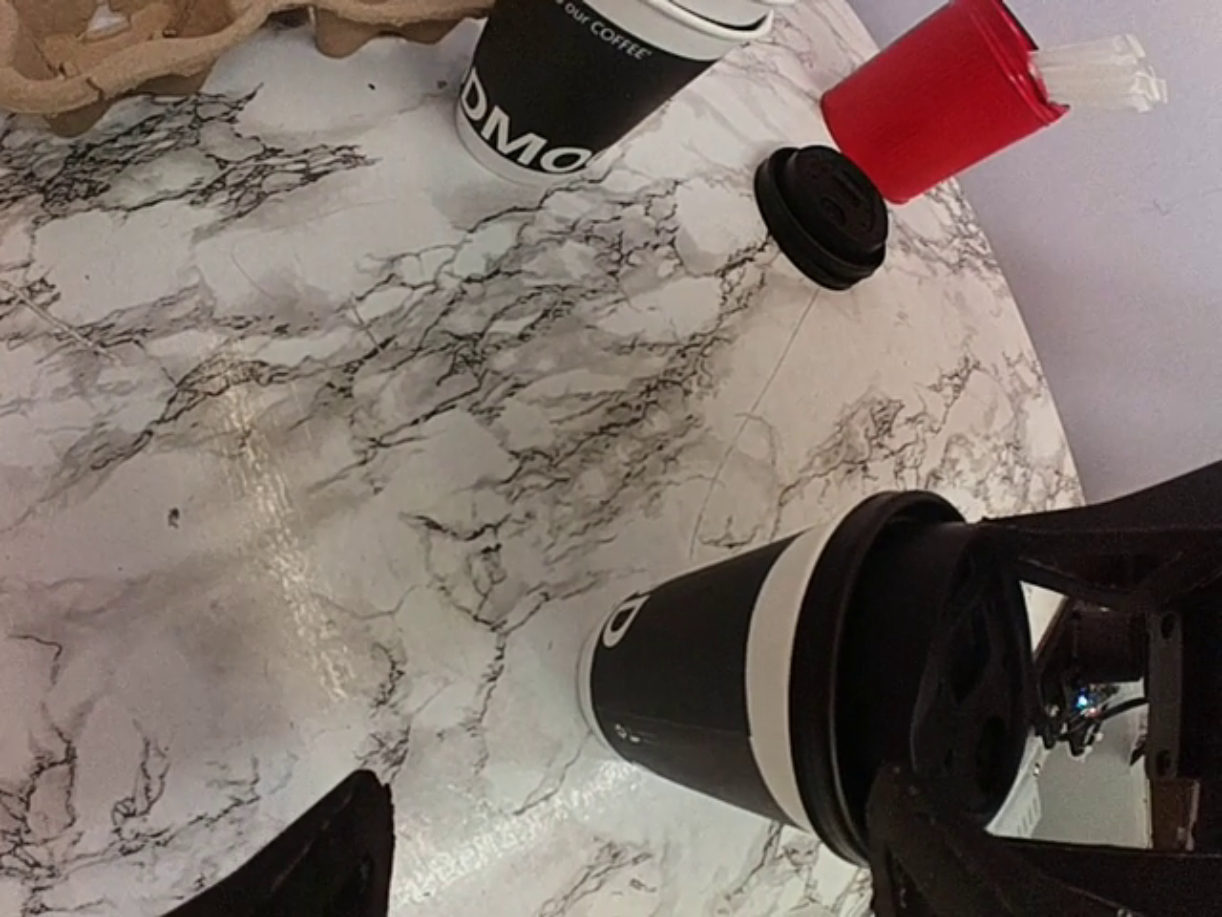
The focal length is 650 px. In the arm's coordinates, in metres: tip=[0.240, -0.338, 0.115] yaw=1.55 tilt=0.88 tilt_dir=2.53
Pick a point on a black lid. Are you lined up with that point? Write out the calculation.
Black lid: at (825, 214)
Spot straight below the gripper: (434, 728)
Gap right in the picture ≈ 0.178 m
Gap up in the picture ≈ 0.237 m
Picture right, in the arm's axes = (cos(yaw), sin(yaw)) = (cos(1.55), sin(1.55)) = (0.021, 1.000)
Picture up, in the arm's axes = (-sin(yaw), cos(yaw)) = (-1.000, 0.021)
Move = gap right · picture right + gap up · picture up = 0.178 · (0.021, 1.000) + 0.237 · (-1.000, 0.021) = (-0.233, 0.183) m
Target = tip + move = (0.240, -0.338) + (-0.233, 0.183) = (0.007, -0.155) m
Distance to move = √((-0.233)² + 0.183²) = 0.296 m
Lined up (within 0.02 m)? 0.296 ≥ 0.02, so no
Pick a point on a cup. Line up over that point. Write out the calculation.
Cup: at (951, 94)
Spot straight below the gripper: (434, 728)
Gap right in the picture ≈ 0.261 m
Gap up in the picture ≈ 0.342 m
Picture right, in the arm's axes = (cos(yaw), sin(yaw)) = (cos(1.55), sin(1.55)) = (0.021, 1.000)
Picture up, in the arm's axes = (-sin(yaw), cos(yaw)) = (-1.000, 0.021)
Move = gap right · picture right + gap up · picture up = 0.261 · (0.021, 1.000) + 0.342 · (-1.000, 0.021) = (-0.337, 0.268) m
Target = tip + move = (0.240, -0.338) + (-0.337, 0.268) = (-0.097, -0.070) m
Distance to move = √((-0.337)² + 0.268²) = 0.431 m
Lined up before the move (within 0.02 m)? 0.431 ≥ 0.02, so no
